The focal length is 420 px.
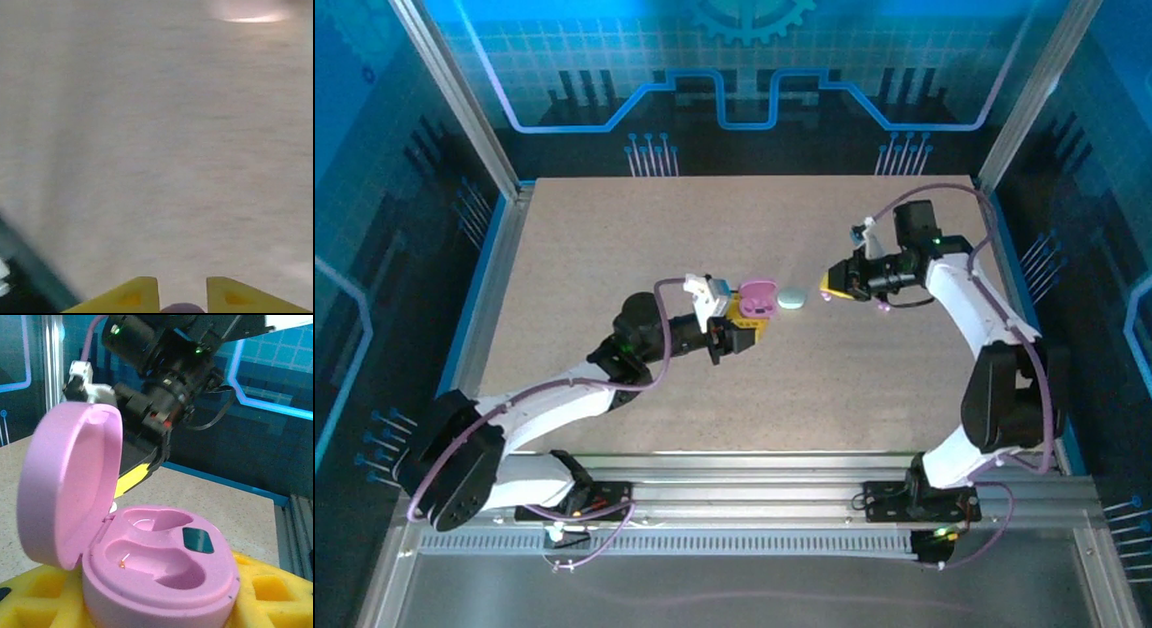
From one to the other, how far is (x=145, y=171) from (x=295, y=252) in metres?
0.161

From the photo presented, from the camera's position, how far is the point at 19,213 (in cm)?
64.7

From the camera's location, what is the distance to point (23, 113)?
0.604 meters

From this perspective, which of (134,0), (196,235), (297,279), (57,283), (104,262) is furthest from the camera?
(57,283)

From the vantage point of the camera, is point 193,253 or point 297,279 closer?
point 297,279

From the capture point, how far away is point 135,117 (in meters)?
0.392

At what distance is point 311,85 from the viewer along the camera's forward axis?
24.7 cm

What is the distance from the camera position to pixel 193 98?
0.328 metres

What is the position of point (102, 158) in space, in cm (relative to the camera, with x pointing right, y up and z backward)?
(-5.5, -0.2, -44.4)

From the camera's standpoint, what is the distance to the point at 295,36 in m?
0.252

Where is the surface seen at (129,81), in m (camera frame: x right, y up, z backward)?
(-0.025, 0.070, -0.393)

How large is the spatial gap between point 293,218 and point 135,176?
0.568 ft

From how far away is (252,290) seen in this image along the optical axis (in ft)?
0.269

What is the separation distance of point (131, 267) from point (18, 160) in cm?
29.6

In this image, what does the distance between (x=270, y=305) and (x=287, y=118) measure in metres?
0.204

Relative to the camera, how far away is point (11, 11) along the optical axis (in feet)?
1.997

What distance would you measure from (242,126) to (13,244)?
0.505 metres

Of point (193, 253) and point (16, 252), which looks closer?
point (193, 253)

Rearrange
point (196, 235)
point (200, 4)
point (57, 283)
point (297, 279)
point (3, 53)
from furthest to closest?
point (3, 53) > point (57, 283) > point (196, 235) > point (200, 4) > point (297, 279)

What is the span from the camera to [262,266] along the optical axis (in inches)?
11.38

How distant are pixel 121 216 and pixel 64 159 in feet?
0.417

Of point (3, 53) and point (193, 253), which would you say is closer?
point (193, 253)

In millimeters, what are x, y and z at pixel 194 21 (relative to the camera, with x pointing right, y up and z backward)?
(29, 104, -320)
